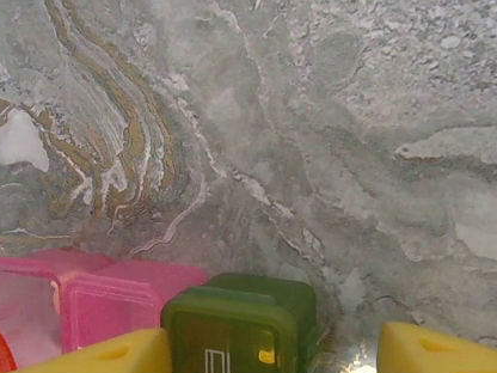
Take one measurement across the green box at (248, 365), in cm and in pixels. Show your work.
Actual size ≈ 2.8 cm
Edge pixels: (171, 365), (311, 365)
Apparent size = 311 - 171 = 140 px
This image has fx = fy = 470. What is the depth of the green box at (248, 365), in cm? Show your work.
Depth = focal length · actual size / apparent size = 470 · 2.8 / 140 = 9.4 cm
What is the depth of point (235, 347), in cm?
8.9
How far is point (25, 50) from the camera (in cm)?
13.5
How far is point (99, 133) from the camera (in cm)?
12.7
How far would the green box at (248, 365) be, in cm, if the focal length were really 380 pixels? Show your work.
Depth = focal length · actual size / apparent size = 380 · 2.8 / 140 = 7.6 cm
